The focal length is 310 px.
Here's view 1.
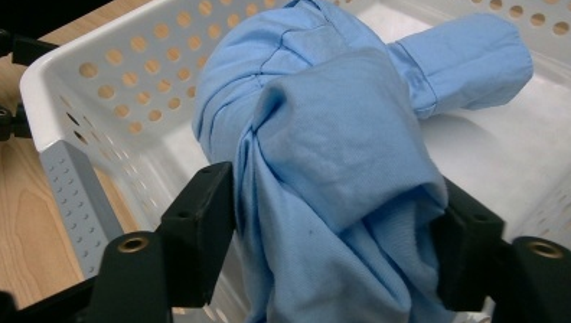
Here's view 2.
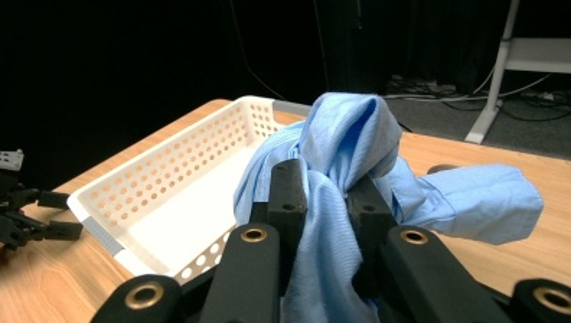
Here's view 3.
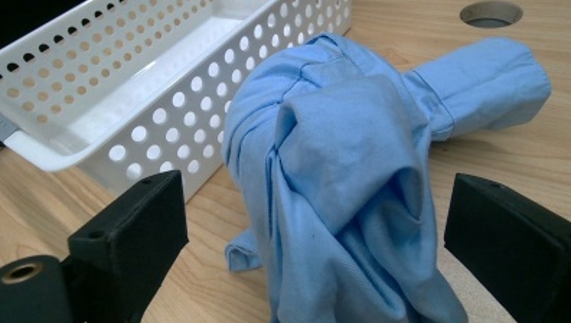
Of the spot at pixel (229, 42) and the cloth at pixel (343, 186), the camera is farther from the spot at pixel (229, 42).
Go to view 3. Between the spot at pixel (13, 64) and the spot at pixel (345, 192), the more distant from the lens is the spot at pixel (13, 64).
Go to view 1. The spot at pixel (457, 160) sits eighteen centimetres from the camera.
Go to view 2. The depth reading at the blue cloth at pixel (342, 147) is ten centimetres.
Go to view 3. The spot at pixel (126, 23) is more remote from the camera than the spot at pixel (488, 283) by twenty-five centimetres.
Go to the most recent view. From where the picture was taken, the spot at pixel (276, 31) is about twenty-two centimetres away.
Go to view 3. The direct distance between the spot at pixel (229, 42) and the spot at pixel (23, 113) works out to twenty-two centimetres.
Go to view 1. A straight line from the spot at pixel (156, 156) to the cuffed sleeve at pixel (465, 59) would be nineteen centimetres long.
